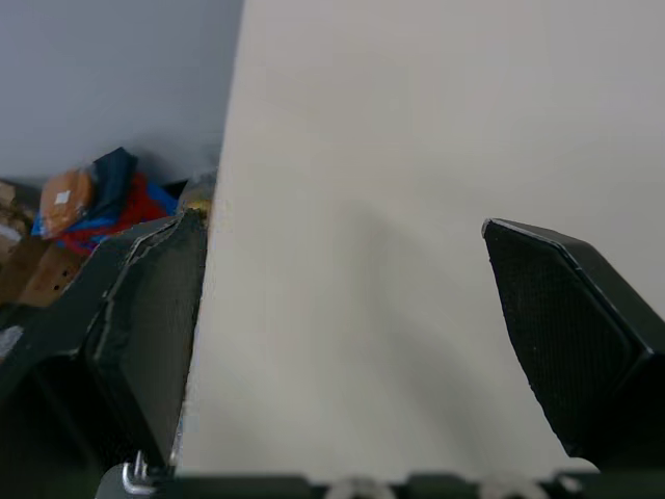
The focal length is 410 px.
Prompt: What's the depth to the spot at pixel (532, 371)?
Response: 8.0 cm

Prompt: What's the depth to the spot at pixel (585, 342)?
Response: 6.4 cm

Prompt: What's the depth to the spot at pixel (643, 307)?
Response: 6.0 cm

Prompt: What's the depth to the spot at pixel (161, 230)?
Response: 7.6 cm

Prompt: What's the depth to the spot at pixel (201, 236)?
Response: 9.5 cm

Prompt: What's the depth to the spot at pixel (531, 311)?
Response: 7.9 cm

